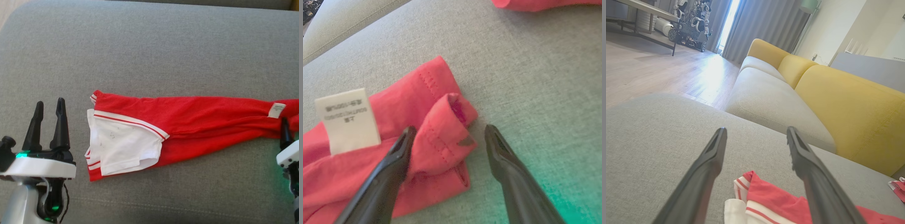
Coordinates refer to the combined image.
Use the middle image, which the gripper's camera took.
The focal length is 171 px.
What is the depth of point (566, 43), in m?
0.110
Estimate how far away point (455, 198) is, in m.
0.092
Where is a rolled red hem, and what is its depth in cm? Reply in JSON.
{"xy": [448, 135], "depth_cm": 8.4}
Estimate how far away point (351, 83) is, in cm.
18.1
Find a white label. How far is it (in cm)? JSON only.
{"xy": [346, 121], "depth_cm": 9.3}
